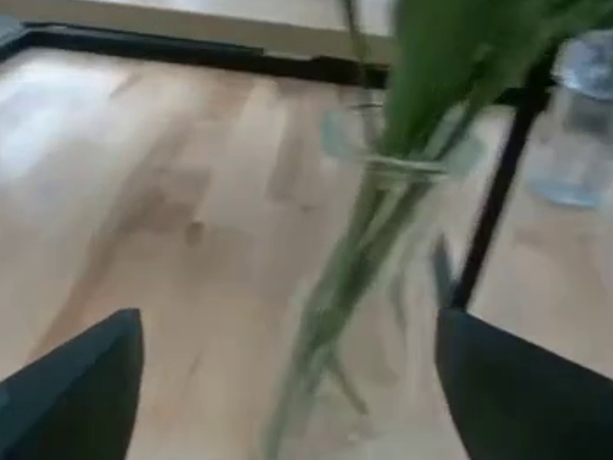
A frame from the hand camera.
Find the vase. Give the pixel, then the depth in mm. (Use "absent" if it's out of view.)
[350, 373], 284 millimeters
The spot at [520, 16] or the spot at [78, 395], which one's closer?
The spot at [78, 395]
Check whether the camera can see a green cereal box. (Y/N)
N
